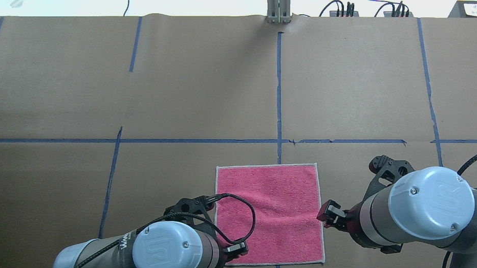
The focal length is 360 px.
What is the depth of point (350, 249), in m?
0.80
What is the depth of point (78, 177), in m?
0.86
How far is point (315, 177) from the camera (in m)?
0.86
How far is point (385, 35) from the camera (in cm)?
102.2
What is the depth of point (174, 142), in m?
0.90
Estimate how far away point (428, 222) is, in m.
0.36
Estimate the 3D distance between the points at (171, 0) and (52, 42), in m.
0.40
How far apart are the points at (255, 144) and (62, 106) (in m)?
0.52
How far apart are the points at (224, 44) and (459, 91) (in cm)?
65.3
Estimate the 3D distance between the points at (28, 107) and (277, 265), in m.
0.76
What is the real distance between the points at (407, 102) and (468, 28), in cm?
32.2
